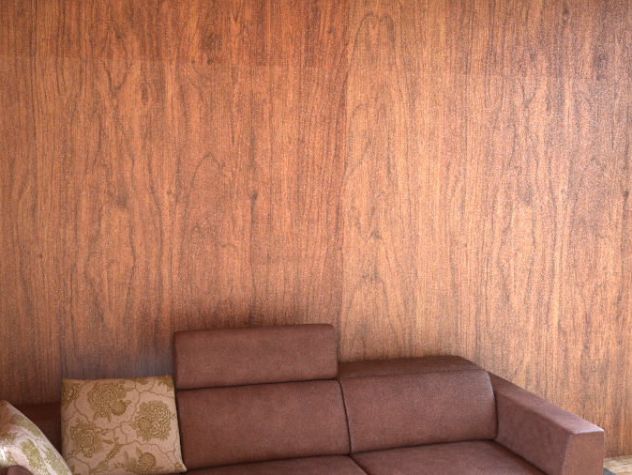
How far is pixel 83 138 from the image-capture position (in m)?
3.04

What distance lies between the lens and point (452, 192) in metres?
3.58

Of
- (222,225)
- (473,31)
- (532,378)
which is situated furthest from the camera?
(532,378)

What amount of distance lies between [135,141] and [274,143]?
1.80ft

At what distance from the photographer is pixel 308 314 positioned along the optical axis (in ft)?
11.2

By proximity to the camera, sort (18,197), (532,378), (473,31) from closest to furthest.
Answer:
(18,197), (473,31), (532,378)

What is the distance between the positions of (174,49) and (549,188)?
1.76m

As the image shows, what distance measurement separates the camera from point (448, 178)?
3.57 m

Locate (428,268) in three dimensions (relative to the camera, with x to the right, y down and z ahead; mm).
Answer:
(477, 133, 3585)

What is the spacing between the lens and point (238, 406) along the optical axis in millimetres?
3035

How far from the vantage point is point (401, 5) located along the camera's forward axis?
3404 millimetres

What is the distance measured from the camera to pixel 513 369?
3.79 meters

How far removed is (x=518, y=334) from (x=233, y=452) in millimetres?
1479

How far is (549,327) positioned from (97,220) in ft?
6.80

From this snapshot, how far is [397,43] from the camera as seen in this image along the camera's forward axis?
3.42 meters

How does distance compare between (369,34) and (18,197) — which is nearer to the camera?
(18,197)

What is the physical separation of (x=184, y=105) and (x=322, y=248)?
804mm

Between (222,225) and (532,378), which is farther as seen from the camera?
(532,378)

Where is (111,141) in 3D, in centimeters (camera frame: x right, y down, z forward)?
(-77, -36, 307)

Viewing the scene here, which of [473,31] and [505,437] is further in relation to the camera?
[473,31]

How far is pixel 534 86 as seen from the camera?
366cm

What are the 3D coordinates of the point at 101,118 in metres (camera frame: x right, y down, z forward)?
(-0.80, -0.44, 3.05)

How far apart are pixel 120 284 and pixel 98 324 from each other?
0.56 ft
